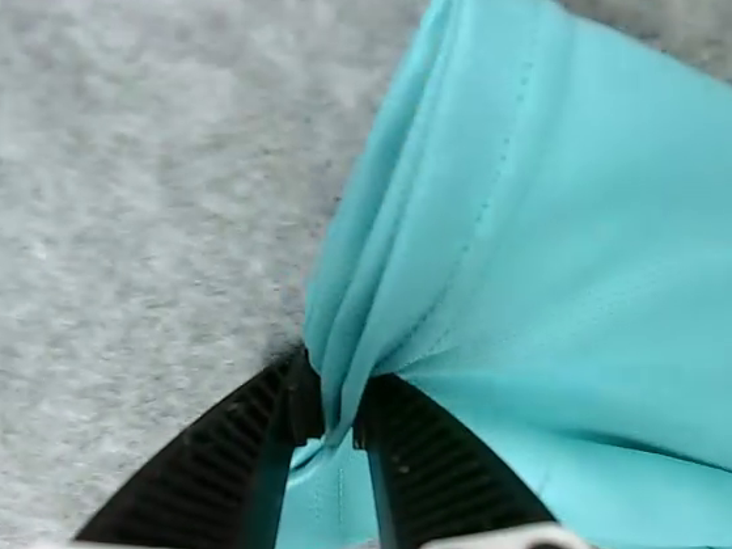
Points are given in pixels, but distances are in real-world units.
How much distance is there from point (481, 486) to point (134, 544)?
0.050 meters

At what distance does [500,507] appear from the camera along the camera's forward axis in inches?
3.43

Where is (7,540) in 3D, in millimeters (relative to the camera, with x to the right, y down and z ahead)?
(-121, 89, 197)

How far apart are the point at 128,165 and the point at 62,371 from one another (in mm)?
65

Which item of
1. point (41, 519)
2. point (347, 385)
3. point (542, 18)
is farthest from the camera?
point (41, 519)

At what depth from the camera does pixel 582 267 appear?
0.125 metres

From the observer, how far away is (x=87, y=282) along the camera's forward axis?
0.137 meters

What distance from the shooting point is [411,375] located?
13.7cm

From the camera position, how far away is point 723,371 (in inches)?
5.49

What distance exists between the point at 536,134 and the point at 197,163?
0.067m

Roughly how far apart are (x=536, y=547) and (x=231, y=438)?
0.052 meters

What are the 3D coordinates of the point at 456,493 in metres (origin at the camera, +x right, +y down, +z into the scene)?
(0.014, 0.033, 0.090)

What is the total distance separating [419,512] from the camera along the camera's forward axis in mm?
86

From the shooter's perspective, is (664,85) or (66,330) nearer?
(664,85)

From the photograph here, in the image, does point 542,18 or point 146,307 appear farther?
point 146,307

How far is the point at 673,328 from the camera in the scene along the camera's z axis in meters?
0.134

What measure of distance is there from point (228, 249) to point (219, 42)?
4.5cm

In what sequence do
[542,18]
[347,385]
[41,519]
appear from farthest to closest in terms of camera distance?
[41,519]
[347,385]
[542,18]

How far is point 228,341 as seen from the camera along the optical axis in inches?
5.90

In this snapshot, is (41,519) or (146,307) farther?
(41,519)

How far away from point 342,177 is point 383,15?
0.032m

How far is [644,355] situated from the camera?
13.7 centimetres

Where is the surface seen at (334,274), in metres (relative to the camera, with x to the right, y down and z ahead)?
(-0.007, 0.000, 0.124)
